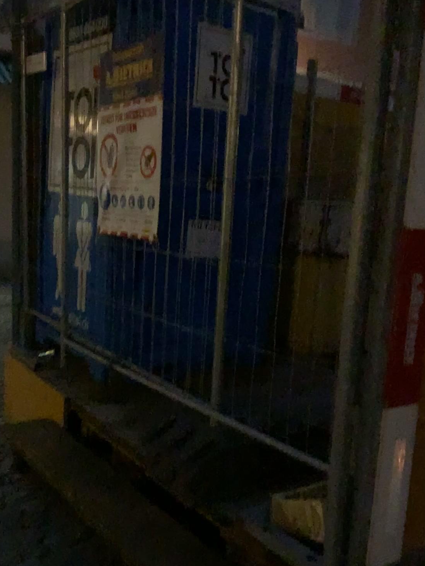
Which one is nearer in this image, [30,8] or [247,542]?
[247,542]

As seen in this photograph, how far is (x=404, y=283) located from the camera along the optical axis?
5.67 feet

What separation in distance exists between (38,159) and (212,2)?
1.60 m

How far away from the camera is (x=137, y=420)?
2916mm

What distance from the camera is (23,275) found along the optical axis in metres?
4.33

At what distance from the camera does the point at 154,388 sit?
2798mm

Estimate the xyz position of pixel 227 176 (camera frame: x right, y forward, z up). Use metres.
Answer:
(0.06, 2.32, 0.40)

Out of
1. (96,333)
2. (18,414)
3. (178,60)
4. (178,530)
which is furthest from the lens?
(18,414)

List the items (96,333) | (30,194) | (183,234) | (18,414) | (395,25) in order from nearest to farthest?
1. (395,25)
2. (183,234)
3. (96,333)
4. (18,414)
5. (30,194)

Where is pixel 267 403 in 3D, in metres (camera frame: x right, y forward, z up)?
(0.27, 3.01, -0.59)

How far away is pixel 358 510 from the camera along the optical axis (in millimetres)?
1795

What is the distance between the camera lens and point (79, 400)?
3339 millimetres

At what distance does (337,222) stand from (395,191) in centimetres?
249

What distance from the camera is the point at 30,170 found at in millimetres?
4153

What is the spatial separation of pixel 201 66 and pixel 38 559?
2.47 meters

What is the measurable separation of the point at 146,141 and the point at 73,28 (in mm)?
1315

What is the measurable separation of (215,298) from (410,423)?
845mm

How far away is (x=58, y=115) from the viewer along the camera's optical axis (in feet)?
12.4

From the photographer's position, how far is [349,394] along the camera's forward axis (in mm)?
1743

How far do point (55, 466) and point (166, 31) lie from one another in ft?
7.24

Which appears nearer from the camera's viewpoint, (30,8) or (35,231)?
(30,8)

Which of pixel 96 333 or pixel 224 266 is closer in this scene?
pixel 224 266

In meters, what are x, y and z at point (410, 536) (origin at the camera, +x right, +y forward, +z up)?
(0.62, 1.93, -0.80)
